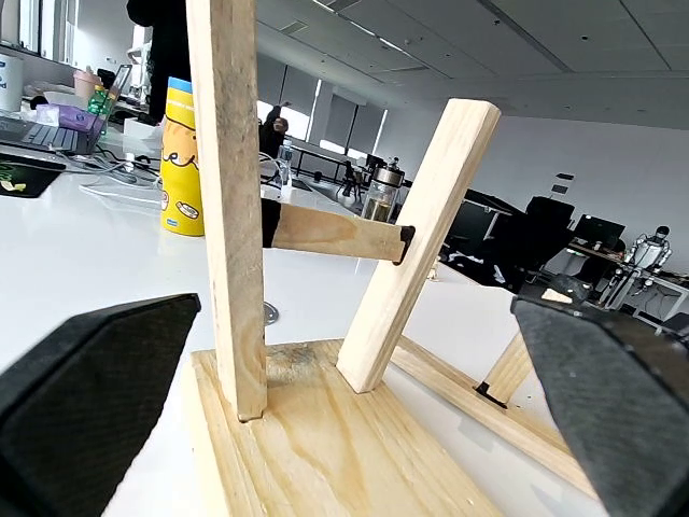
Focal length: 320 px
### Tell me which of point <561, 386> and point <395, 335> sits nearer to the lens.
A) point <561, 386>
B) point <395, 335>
A

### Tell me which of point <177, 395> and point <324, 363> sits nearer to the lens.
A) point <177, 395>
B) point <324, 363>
A

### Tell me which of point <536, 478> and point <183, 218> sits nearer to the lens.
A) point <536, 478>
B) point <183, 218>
A

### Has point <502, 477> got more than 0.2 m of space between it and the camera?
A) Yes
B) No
A

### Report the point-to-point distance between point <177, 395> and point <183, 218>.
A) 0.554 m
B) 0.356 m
B

